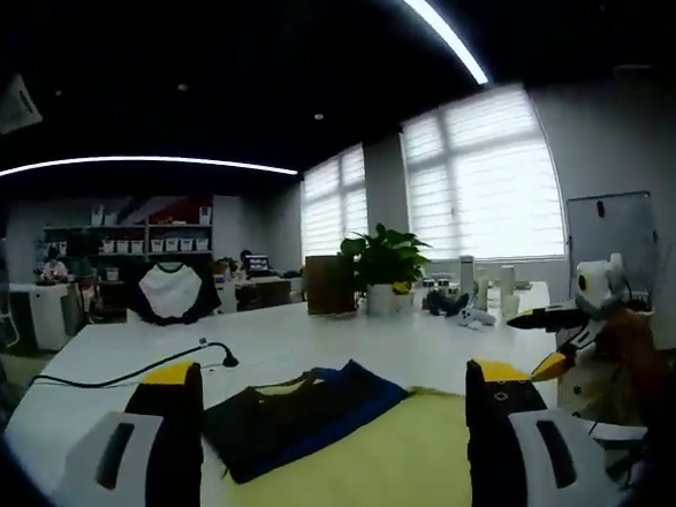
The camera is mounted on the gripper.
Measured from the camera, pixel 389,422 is 27 centimeters away.
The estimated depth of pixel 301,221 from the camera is 459 centimeters.
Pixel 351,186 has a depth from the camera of 355 centimeters.
